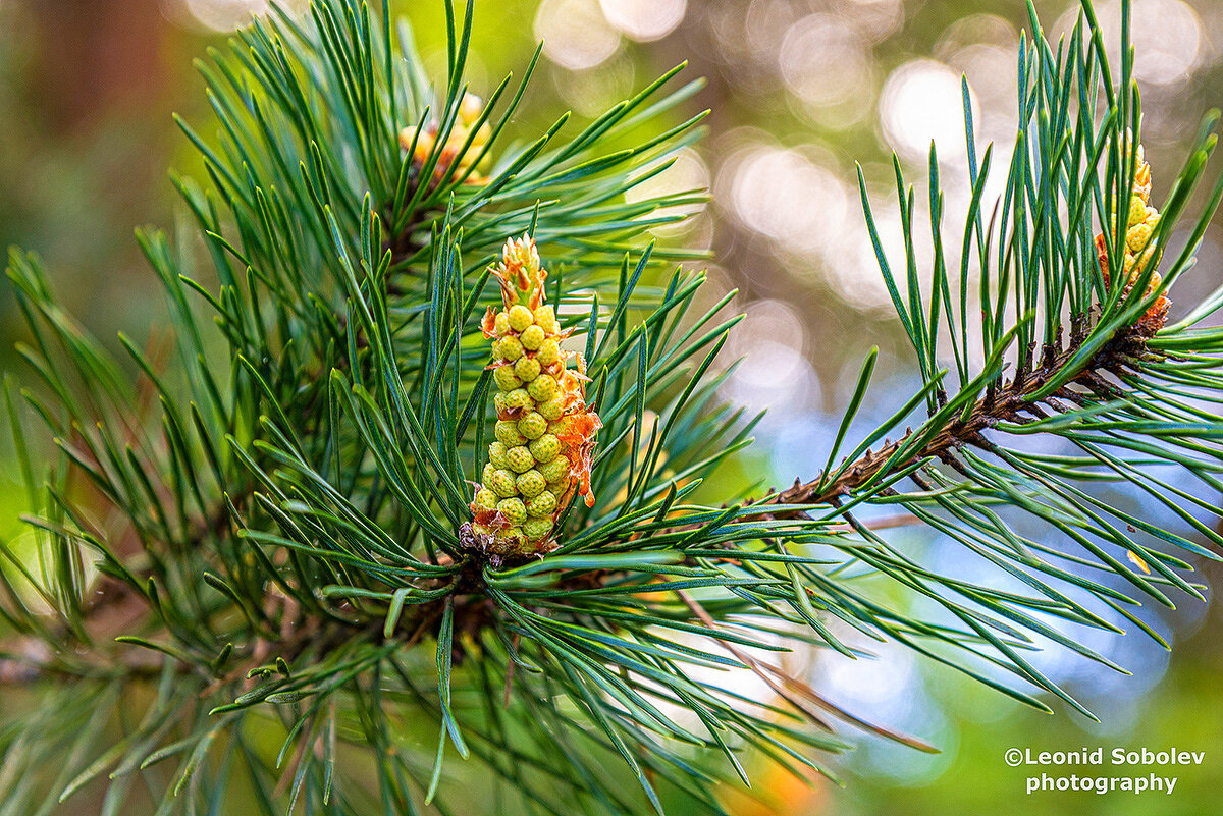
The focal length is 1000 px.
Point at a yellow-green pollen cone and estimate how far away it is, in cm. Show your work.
Location: (531, 416)
Opposite edges: (531, 239), (531, 554)
Apparent span = 554 - 239 = 315 px
True span: about 3.7 cm
Distance from the camera = focal length * true span / apparent span = 1000 * 3.7 / 315 = 11.7 cm
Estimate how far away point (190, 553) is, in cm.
16.7
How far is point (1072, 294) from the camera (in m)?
0.126
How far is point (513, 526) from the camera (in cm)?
12.1
